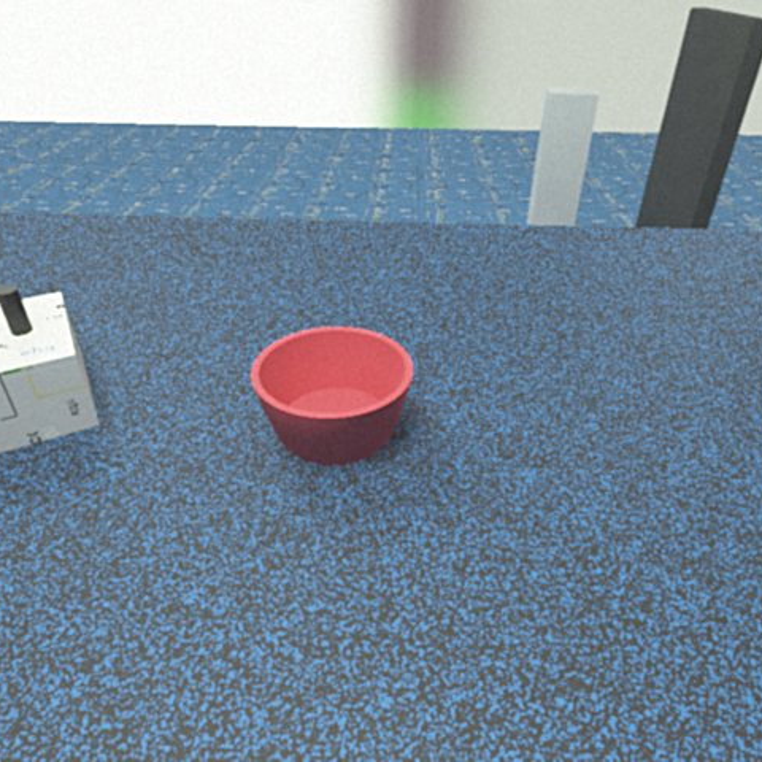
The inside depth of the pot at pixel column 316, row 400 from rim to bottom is 44 mm.
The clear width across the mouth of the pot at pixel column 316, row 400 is 96 mm.
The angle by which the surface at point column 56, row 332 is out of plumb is 90°.
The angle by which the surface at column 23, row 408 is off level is 90°.
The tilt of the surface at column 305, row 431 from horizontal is 78°.
